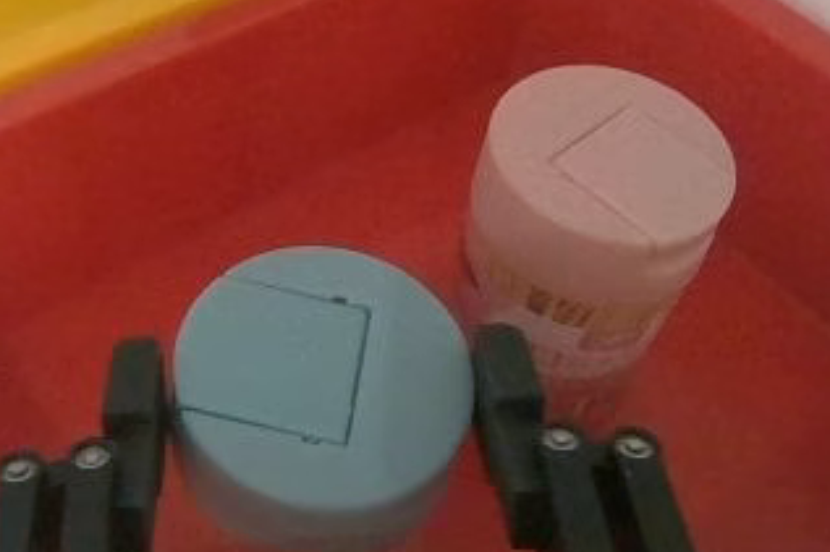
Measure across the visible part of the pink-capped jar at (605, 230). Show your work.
Real size ≈ 4.8 cm
Edge pixels: (476, 166), (696, 276)
Size in pixels = sqrt((696 - 476)^2 + (276 - 166)^2) = 246 px
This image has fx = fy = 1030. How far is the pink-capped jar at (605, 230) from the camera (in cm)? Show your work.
Distance from the camera = focal length * real size / size in pixels = 1030 * 4.8 / 246 = 20.1 cm
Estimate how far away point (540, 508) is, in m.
0.15
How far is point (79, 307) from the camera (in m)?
0.26
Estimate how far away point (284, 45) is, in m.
0.26
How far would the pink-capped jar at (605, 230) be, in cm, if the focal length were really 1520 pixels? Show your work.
Distance from the camera = focal length * real size / size in pixels = 1520 * 4.8 / 246 = 29.7 cm
